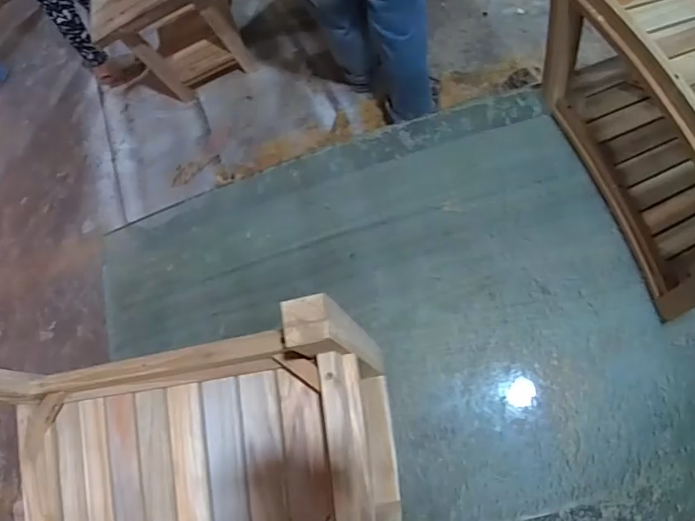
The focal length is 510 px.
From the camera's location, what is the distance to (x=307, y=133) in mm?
1552

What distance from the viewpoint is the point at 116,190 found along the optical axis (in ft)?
5.298

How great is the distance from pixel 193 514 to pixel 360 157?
732mm

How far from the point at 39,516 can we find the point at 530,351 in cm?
83.7

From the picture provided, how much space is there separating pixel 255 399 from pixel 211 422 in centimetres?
6.5

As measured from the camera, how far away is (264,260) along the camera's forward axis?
978 millimetres

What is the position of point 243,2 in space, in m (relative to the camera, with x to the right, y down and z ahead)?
(-0.333, -1.034, 1.784)

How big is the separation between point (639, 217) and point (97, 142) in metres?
1.769

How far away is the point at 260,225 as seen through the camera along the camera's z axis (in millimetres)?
1007

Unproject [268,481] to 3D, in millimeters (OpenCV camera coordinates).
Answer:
(-84, 256, 541)

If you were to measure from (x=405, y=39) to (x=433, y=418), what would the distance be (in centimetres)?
81.9

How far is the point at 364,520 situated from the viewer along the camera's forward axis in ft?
1.630

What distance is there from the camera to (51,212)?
5.564ft

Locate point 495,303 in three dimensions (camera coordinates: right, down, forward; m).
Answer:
(0.270, 0.068, 0.879)

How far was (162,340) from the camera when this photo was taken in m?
0.979

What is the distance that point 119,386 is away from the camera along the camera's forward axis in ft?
1.988

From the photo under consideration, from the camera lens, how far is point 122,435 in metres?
0.588
